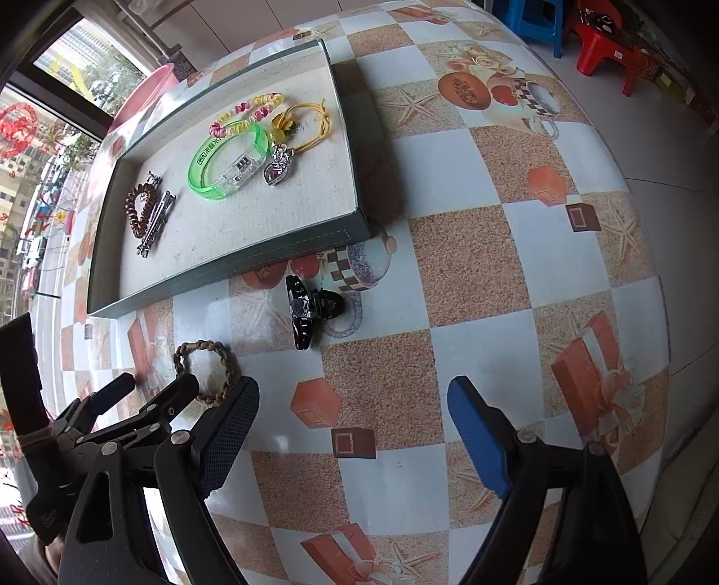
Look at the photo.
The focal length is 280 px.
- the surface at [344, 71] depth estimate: 19.0 cm.
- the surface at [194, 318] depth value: 18.7 cm.
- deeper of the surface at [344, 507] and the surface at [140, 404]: The surface at [140, 404].
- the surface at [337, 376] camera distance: 15.6 cm.
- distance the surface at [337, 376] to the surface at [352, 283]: 5.5 cm.
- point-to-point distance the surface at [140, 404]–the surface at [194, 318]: 11.9 cm.
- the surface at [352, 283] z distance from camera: 16.1 cm.
